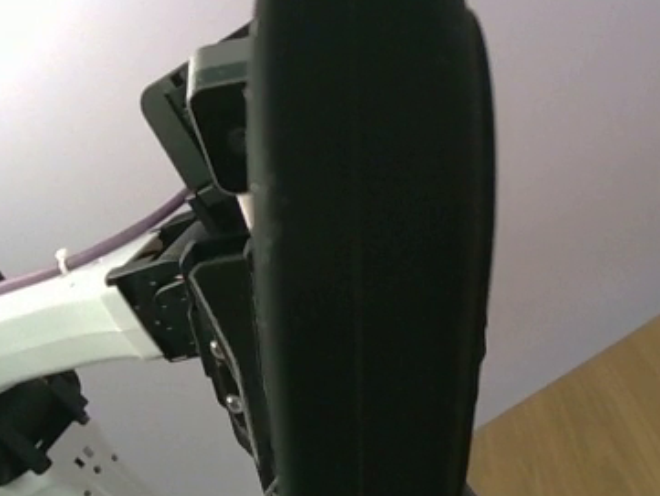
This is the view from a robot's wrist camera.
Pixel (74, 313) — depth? 405 mm
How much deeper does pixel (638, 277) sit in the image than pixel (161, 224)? 376 mm
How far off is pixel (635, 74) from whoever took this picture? 714 mm
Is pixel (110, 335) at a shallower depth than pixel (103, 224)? yes
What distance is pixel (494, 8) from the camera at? 701 mm
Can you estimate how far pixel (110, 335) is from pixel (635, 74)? 580 mm
